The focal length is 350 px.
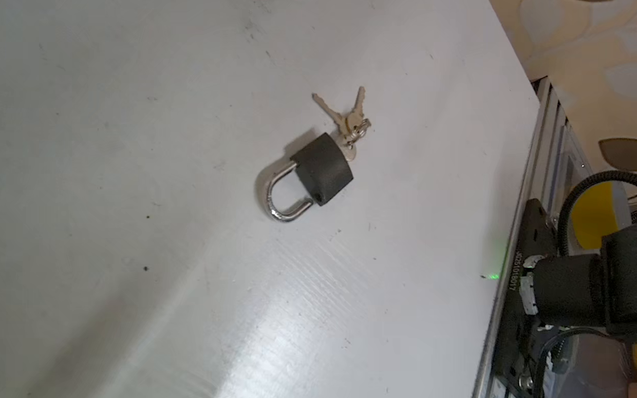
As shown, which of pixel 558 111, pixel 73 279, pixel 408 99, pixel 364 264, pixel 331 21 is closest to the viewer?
pixel 73 279

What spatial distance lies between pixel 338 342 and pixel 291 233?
66 mm

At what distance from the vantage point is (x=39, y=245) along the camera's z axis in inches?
5.26

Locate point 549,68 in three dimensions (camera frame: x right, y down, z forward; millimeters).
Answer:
(336, -176, 485)

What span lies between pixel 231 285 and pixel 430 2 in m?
0.30

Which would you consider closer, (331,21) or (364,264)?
(364,264)

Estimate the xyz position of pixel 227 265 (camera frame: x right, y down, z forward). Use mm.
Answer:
(-43, 31, 170)

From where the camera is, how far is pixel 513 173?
14.48 inches

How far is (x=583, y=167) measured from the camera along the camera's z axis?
1.662 feet

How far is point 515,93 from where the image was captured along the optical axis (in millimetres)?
406

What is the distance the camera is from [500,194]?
0.34 m

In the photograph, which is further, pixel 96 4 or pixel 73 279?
pixel 96 4

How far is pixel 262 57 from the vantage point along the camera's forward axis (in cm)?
20.7

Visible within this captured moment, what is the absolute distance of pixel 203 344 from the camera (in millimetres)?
155

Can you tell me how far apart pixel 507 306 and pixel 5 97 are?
13.91 inches

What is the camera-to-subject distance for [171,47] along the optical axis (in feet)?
0.59

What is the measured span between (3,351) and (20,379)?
0.01 m

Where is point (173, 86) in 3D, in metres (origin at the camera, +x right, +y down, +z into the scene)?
(-0.067, -0.048, 0.175)

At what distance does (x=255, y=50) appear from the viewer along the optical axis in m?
0.21

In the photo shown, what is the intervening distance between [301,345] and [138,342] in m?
0.08

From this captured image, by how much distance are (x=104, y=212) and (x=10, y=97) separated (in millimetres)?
47

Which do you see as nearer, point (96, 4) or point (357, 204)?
point (96, 4)

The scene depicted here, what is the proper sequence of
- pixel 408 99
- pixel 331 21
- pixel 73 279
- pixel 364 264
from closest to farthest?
pixel 73 279
pixel 364 264
pixel 331 21
pixel 408 99
